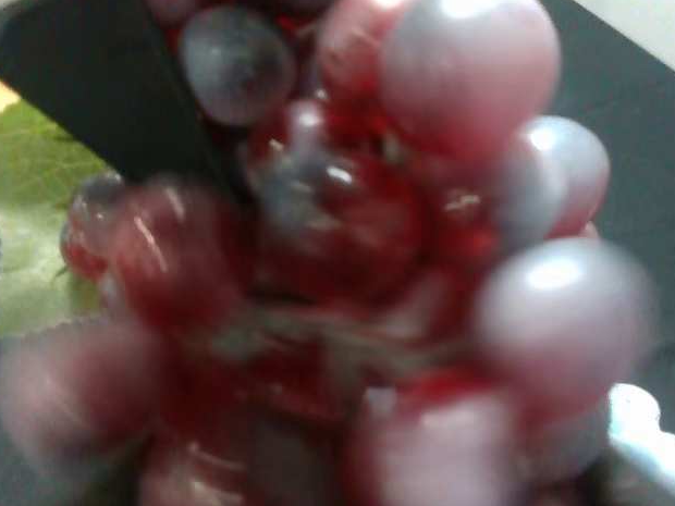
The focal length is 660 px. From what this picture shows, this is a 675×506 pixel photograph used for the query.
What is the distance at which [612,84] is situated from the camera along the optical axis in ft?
1.78

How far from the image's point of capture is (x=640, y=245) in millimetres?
438

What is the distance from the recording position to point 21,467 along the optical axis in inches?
15.10

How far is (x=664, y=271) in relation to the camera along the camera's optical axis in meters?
0.42

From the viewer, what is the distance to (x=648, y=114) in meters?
0.52

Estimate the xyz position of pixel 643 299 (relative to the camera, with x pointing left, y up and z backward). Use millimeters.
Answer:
(-188, -29, -411)

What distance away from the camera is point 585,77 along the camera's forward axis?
55.2 cm

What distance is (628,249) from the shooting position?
17.19 inches

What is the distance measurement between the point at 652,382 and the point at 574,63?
0.30m

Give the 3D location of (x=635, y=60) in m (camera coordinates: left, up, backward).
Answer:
(-0.248, 0.161, -0.560)

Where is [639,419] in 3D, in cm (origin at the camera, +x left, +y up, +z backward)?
(-12.4, -6.8, -27.5)

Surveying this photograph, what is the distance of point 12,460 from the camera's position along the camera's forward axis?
38.6cm

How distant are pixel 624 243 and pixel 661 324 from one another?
0.212 feet

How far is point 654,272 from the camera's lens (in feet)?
1.39
